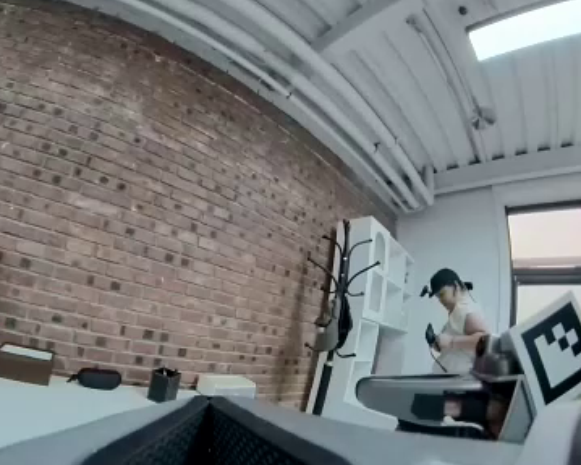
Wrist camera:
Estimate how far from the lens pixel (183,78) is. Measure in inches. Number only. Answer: 47.1
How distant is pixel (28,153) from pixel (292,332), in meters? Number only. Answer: 1.661
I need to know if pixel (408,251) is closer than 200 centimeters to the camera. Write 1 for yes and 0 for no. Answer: 0
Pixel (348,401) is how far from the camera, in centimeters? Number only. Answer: 131.3
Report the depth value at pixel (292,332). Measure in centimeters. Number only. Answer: 148.4
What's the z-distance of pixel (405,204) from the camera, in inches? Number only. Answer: 112.4
